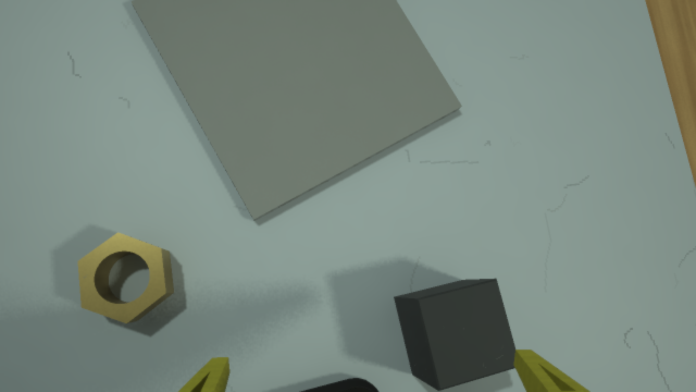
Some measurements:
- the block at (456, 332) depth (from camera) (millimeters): 149
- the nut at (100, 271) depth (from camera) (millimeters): 154
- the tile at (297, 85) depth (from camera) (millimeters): 182
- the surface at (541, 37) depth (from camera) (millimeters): 211
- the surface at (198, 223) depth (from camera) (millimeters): 171
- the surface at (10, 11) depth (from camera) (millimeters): 174
